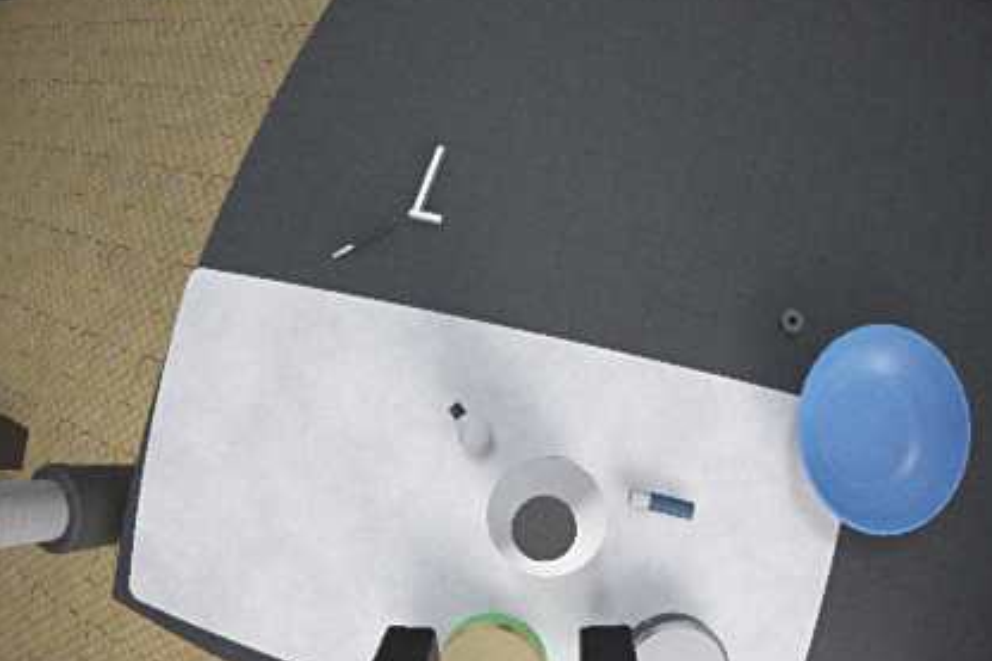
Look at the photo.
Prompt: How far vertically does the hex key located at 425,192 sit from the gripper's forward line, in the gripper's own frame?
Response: It's 5.2 in up.

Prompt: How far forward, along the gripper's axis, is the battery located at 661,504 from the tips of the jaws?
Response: Around 13.1 in to go.

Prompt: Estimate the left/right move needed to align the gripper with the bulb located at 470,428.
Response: Approximately 2.2 in to the left.

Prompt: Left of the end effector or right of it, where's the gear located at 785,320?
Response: Right, that's it.

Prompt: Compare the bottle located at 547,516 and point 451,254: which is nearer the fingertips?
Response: Pretty sure it's the bottle located at 547,516.

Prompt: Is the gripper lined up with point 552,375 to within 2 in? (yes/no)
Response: yes

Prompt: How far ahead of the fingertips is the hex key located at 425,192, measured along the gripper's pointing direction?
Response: 16.4 in ahead.

